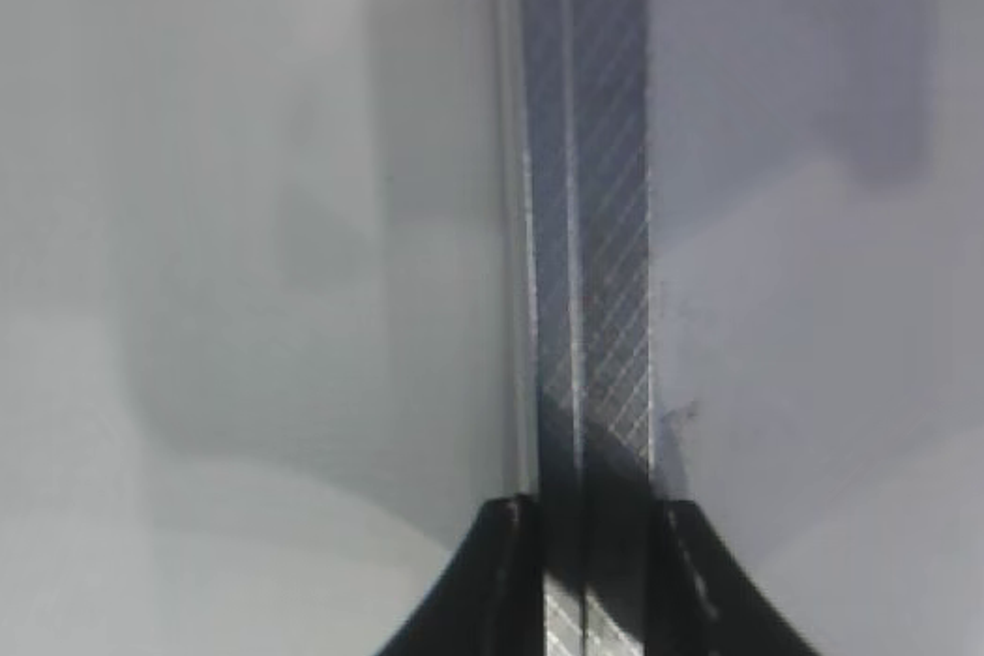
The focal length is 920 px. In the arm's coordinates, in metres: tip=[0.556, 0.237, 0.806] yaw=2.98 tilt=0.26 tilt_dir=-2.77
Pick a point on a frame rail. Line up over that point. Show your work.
Frame rail: pixel (585, 186)
Going straight down, the gripper lands at: (572, 530)
Error right in the image ≈ 0.003 m
Error up in the image ≈ 0.048 m
Image right, in the arm's axes = (cos(yaw), sin(yaw)) = (cos(2.98), sin(2.98)) = (-0.987, 0.161)
Image up, in the arm's axes = (-sin(yaw), cos(yaw)) = (-0.161, -0.987)
Move = error right × image right + error up × image up = 0.003 × (-0.987, 0.161) + 0.048 × (-0.161, -0.987) = (-0.011, -0.047) m
Goal = tip + move = (0.556, 0.237) + (-0.011, -0.047) = (0.545, 0.190) m
Length of the move = √((-0.011)² + (-0.047)²) = 0.048 m
Lined up before moving (within 0.02 m)? 0.048 ≥ 0.02, so no
